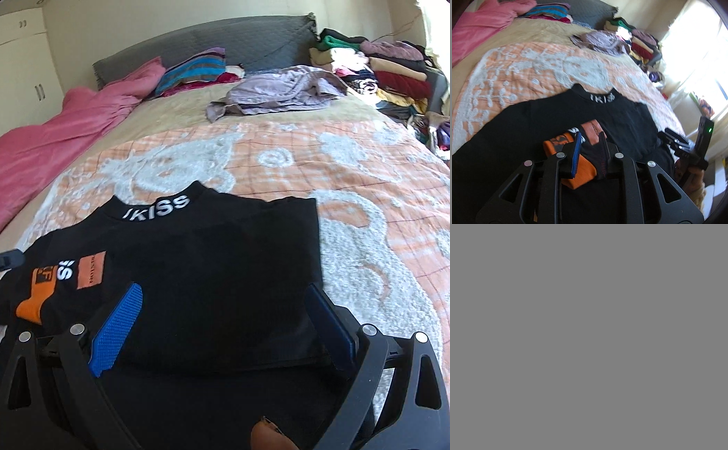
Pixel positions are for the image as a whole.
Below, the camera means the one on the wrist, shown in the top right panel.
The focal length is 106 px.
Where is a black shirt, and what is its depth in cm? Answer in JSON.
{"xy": [559, 120], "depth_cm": 18.8}
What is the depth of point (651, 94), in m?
0.528
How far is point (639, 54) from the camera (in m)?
1.468
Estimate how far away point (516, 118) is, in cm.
14.7
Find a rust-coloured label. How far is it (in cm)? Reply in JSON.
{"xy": [592, 131], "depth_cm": 20.8}
